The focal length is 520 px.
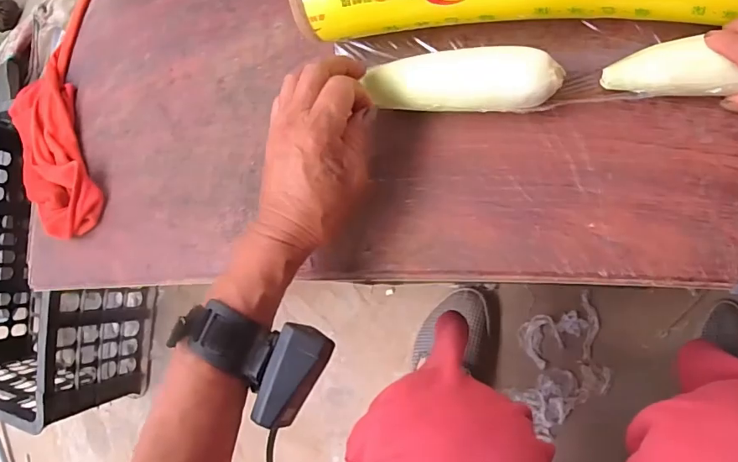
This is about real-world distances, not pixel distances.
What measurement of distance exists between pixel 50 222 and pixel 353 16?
39.1cm

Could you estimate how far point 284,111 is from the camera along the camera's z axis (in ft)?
1.129

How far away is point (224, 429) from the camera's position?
1.014 feet

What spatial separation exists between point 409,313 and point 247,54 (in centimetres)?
39.0

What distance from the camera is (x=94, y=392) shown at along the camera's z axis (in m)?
0.702

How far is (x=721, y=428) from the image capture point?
0.177 meters

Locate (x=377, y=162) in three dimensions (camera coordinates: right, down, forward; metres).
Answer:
(0.005, -0.055, 0.412)

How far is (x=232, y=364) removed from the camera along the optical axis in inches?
12.40

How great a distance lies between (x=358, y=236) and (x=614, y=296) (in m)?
0.366

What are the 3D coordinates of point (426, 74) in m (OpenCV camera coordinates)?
(0.035, -0.112, 0.354)

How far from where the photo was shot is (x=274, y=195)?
1.114 feet

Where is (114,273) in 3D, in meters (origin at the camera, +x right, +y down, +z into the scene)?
(-0.269, 0.029, 0.493)

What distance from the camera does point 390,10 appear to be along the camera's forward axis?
351mm

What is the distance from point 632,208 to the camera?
0.330 meters

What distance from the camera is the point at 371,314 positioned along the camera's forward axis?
2.291ft

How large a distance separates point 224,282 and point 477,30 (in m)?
0.269

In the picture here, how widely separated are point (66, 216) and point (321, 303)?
37.6 centimetres
